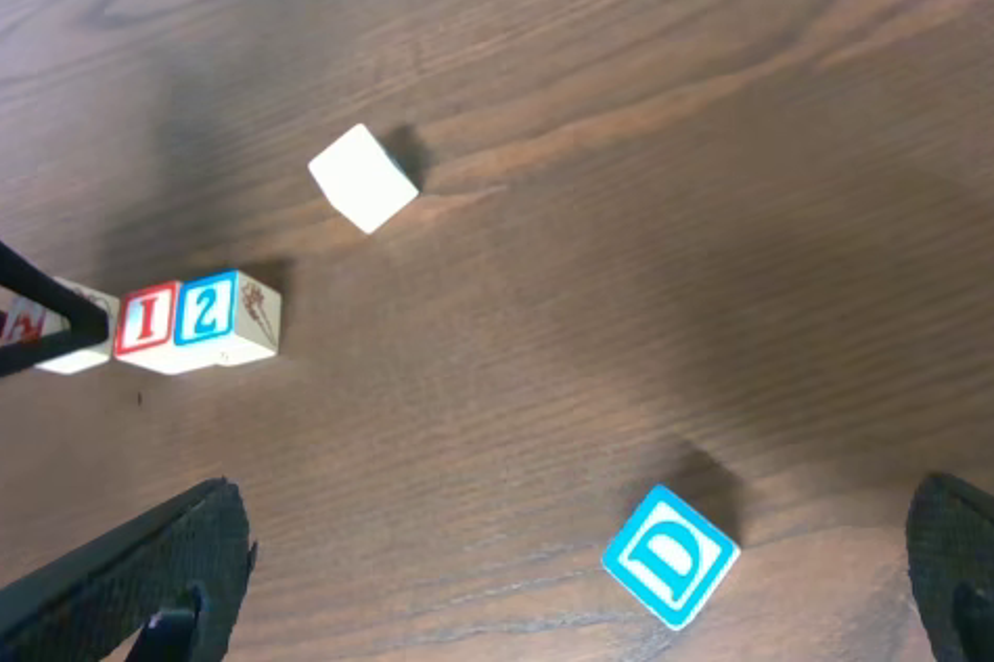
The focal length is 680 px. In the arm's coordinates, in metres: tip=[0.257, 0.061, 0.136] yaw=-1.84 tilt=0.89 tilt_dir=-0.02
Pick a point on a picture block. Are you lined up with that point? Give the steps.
Picture block: pixel (227, 327)
Going straight down, the gripper lands at: (684, 560)
Offset right in the picture ~ -0.179 m
Offset up in the picture ~ 0.088 m
Picture right, in the arm's axes = (cos(yaw), sin(yaw)) = (cos(-1.84), sin(-1.84)) = (-0.266, -0.964)
Picture up, in the arm's axes = (-sin(yaw), cos(yaw)) = (0.964, -0.266)
Move = offset right * picture right + offset up * picture up = -0.179 * (-0.266, -0.964) + 0.088 * (0.964, -0.266) = (0.132, 0.149) m
Goal = tip + move = (0.257, 0.061) + (0.132, 0.149) = (0.389, 0.210) m
Length of the move = sqrt(0.132**2 + 0.149**2) = 0.199 m
Lined up (within 0.02 m)? 0.199 >= 0.02, so no
